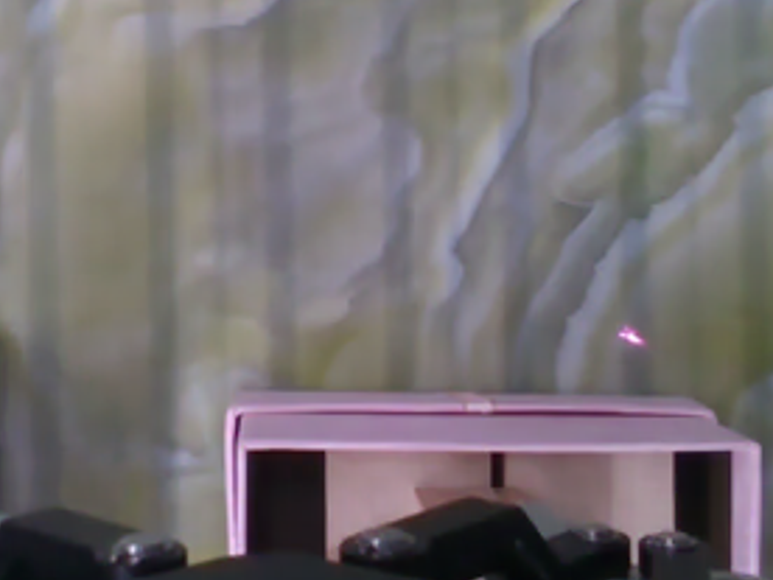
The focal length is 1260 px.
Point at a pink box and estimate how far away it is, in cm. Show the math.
Pixel: (340, 458)
Edge pixels: (228, 467), (760, 487)
Apparent size = sqrt((760 - 228)**2 + (487 - 467)**2) = 532 px
Real size ~ 14.8 cm
Depth = focal length * real size / apparent size = 1260 * 14.8 / 532 = 35.1 cm
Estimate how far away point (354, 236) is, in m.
0.424
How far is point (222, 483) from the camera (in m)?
0.423
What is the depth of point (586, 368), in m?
0.425
